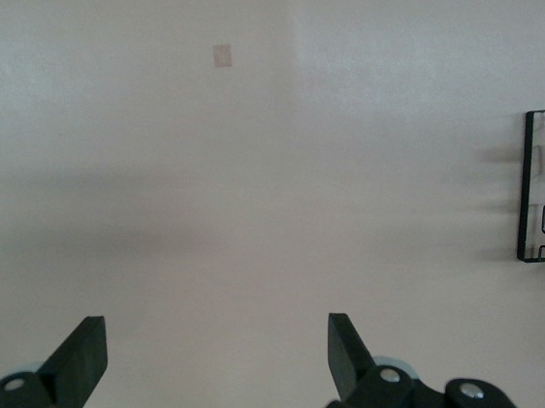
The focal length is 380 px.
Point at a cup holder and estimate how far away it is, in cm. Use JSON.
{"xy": [534, 185], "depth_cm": 55.0}
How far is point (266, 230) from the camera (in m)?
0.554
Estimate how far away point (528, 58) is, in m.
0.522
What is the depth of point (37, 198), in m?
0.541
